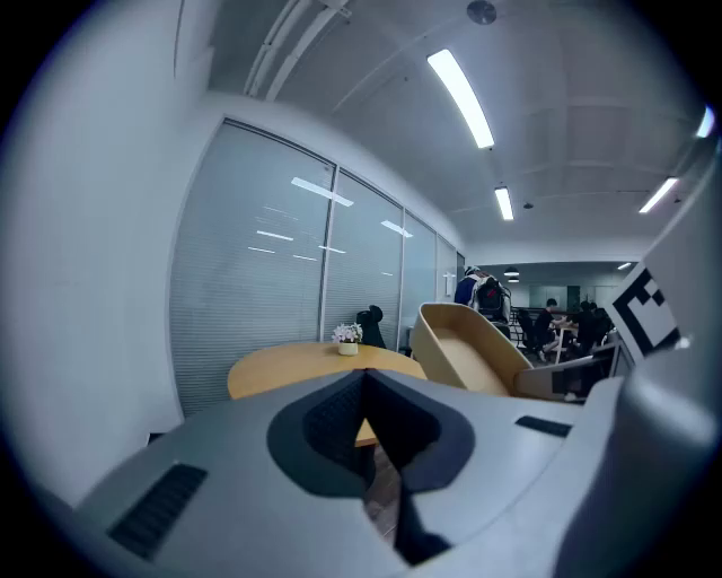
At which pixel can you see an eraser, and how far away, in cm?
No eraser in view, so I can't say.
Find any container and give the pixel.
[469, 349]
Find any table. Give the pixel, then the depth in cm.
[305, 366], 78.7 cm
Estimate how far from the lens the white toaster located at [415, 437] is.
I don't see the white toaster anywhere in the frame.
